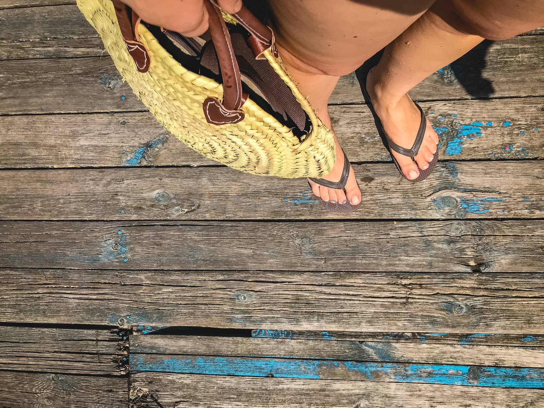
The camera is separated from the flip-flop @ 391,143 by 81cm.
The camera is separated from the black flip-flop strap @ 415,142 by 79cm.
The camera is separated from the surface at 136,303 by 88cm.
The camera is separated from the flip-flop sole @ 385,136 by 83cm.
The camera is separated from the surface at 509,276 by 81cm.
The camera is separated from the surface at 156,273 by 88cm.
